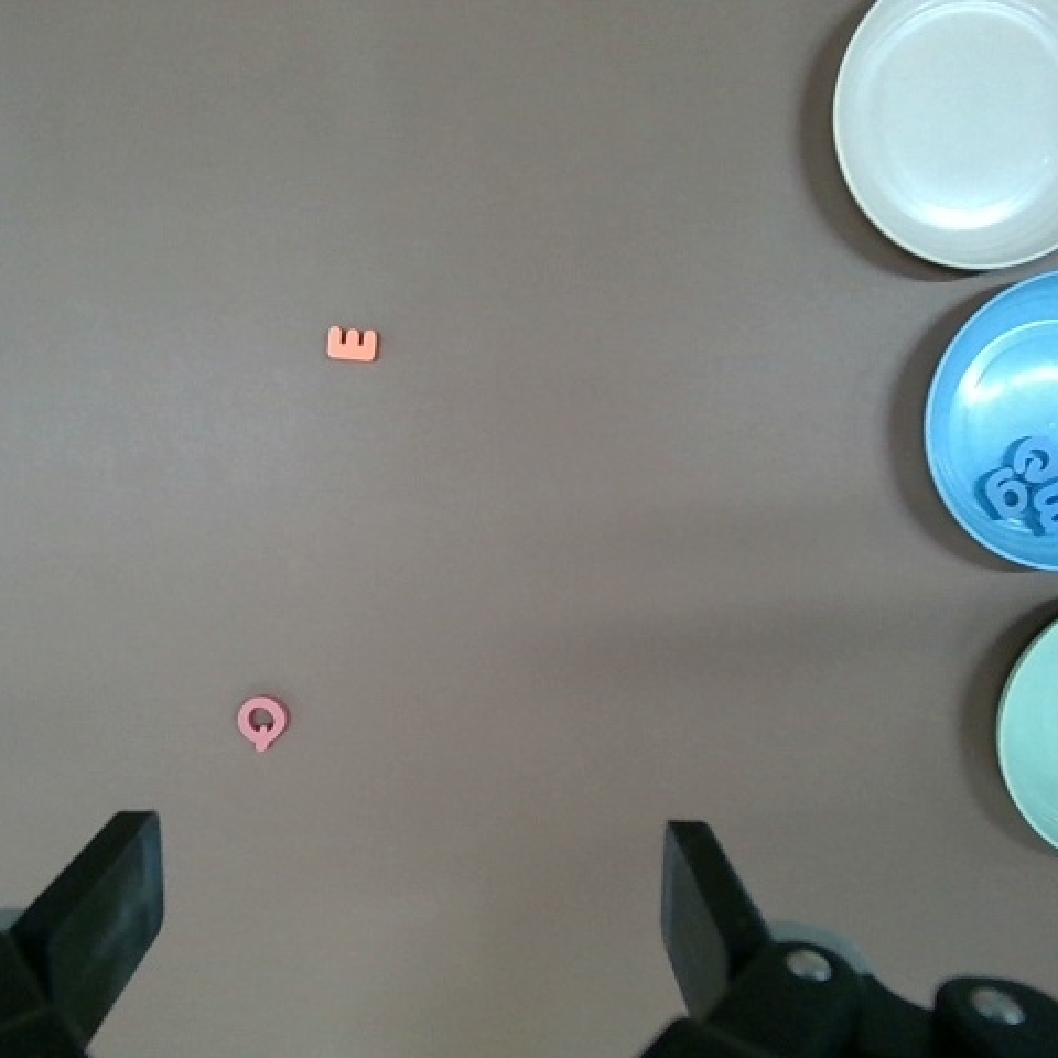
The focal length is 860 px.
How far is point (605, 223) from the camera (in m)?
0.57
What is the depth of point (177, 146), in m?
0.56
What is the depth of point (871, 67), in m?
0.55
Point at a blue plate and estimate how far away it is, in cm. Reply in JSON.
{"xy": [1045, 402], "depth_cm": 57.9}
